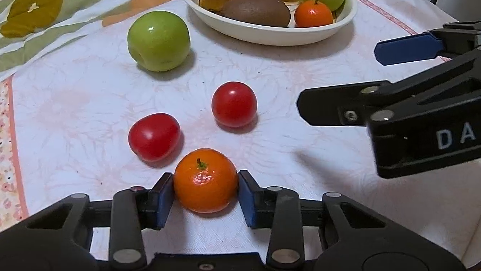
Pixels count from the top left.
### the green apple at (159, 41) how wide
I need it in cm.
5.1

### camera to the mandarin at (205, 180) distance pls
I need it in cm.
13.3

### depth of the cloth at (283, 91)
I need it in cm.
21.1

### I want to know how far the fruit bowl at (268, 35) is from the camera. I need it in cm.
21.5

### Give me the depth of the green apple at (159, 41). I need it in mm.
201

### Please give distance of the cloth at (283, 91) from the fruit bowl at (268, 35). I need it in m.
0.049

